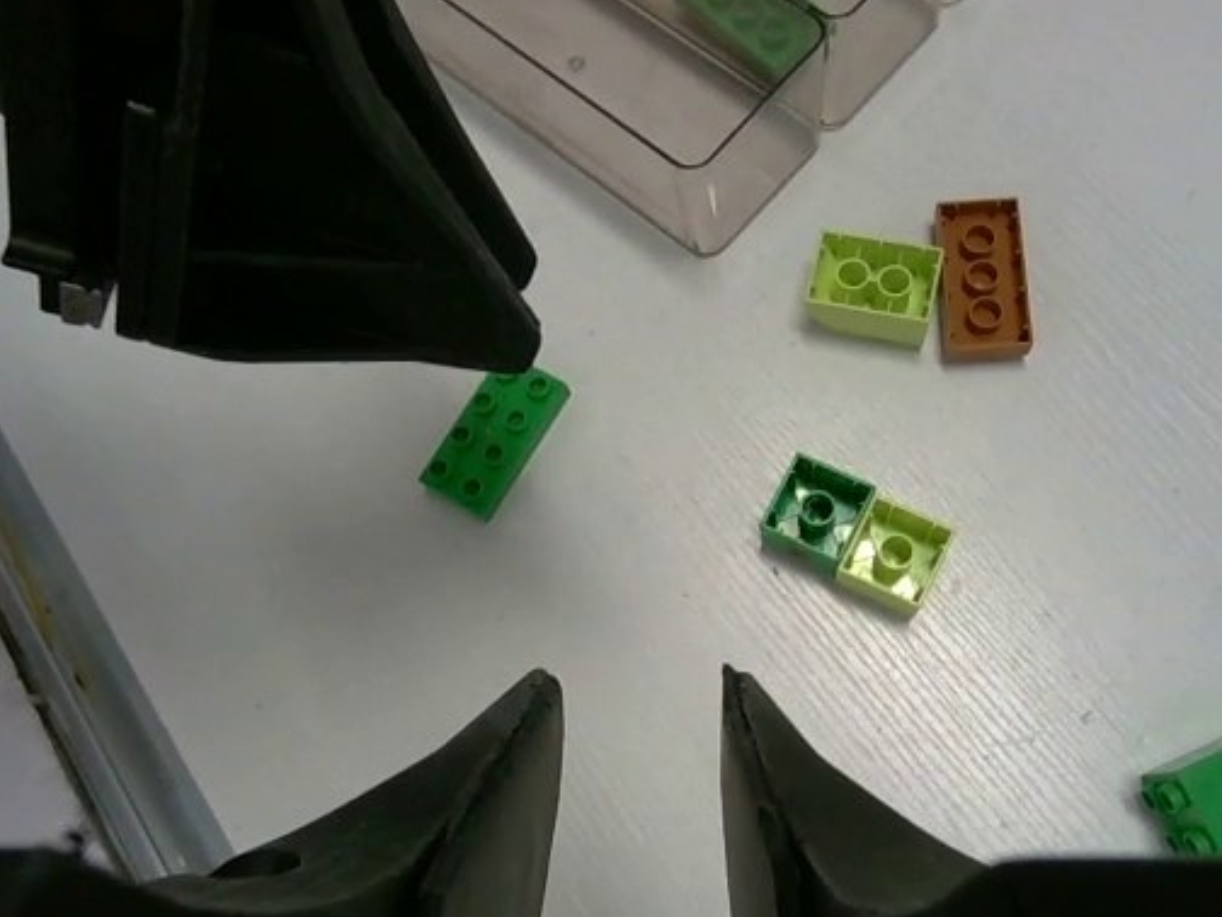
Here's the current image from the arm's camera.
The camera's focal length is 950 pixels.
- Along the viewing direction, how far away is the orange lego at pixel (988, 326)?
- 36 centimeters.
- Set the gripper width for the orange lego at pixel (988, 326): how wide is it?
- 3 centimeters.
